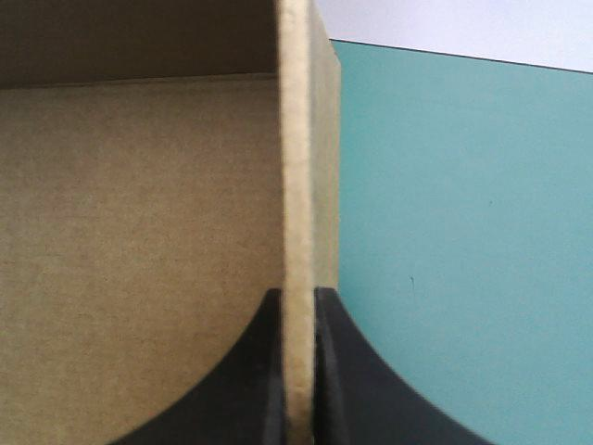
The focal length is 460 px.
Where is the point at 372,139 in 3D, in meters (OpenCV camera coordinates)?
(0.069, -0.055, 0.408)

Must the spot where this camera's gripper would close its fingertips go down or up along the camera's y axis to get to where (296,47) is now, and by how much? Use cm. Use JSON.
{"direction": "up", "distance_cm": 5.7}

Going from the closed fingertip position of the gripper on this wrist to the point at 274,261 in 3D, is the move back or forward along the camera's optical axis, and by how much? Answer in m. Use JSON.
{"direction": "forward", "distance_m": 0.057}

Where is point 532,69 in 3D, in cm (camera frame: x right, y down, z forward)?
(21.1, -11.7, 41.1)

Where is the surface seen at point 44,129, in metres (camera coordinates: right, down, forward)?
(-0.098, -0.028, 0.180)

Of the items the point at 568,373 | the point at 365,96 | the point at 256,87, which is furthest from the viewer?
the point at 365,96

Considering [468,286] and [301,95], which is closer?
[301,95]

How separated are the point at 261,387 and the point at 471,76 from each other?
407 mm

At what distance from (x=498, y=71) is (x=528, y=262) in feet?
0.58

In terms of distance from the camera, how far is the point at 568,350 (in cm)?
31.6

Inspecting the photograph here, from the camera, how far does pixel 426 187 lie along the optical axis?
38.1 cm

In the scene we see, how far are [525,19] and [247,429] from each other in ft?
1.58

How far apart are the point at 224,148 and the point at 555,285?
280 mm

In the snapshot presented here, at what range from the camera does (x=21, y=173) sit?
0.18 metres

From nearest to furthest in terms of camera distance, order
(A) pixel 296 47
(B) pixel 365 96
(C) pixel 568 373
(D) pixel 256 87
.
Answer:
(A) pixel 296 47 → (D) pixel 256 87 → (C) pixel 568 373 → (B) pixel 365 96

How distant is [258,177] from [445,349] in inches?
8.91

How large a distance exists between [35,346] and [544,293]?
32.0 centimetres

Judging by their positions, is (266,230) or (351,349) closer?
(351,349)

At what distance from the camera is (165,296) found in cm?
18.0

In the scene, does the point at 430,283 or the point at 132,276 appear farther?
the point at 430,283

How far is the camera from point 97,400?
18.2 centimetres

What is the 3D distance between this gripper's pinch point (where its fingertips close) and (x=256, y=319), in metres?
0.03

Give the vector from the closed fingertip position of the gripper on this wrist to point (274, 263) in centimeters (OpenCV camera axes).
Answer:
(-0.9, -0.7, 5.7)

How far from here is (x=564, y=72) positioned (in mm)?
404

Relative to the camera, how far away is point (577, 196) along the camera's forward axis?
14.11 inches

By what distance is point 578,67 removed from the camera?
1.340 feet

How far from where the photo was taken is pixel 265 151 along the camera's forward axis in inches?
6.88
